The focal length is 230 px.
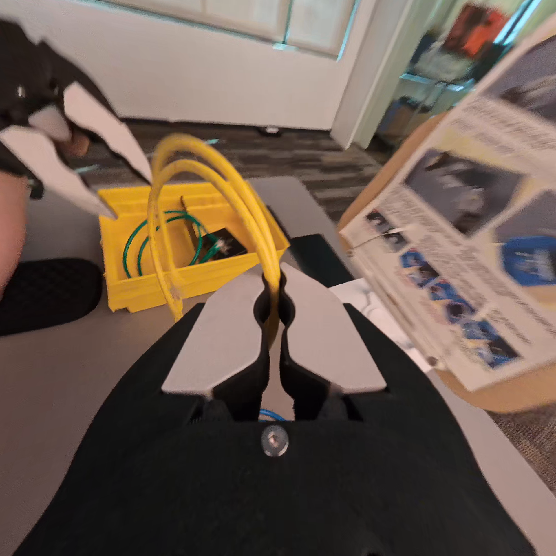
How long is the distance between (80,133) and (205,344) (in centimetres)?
29.0

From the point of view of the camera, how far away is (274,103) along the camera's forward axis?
2.659 metres

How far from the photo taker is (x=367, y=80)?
8.607 ft

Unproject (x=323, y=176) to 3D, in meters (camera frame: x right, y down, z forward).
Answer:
(0.469, -1.053, 2.428)

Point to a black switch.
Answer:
(225, 245)

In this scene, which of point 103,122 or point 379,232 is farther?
point 379,232

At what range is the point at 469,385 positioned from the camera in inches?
10.88

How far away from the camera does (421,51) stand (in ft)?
8.378

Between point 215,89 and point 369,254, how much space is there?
2.797 meters

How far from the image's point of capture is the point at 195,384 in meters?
0.065

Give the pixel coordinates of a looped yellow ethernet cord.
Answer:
(210, 168)

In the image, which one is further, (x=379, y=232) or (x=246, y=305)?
(x=379, y=232)

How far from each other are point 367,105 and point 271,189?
124.60 inches

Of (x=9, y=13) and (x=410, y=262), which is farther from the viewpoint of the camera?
(x=9, y=13)

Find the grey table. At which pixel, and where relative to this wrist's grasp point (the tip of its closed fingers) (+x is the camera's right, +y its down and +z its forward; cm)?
[75,376], offset (-27.8, 14.2, 17.6)

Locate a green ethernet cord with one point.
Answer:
(126, 250)

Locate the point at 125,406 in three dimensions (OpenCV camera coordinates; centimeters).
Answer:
(-3.9, 3.3, 6.0)

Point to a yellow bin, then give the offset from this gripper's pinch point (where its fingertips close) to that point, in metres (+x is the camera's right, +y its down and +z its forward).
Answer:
[141, 288], offset (-0.198, 0.023, 0.196)

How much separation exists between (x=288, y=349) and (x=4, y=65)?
299 mm

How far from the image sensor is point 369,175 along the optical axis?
2712 mm

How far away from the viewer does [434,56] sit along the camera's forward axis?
2.495m

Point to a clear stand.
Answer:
(451, 240)

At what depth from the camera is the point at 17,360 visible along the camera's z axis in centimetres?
31.9
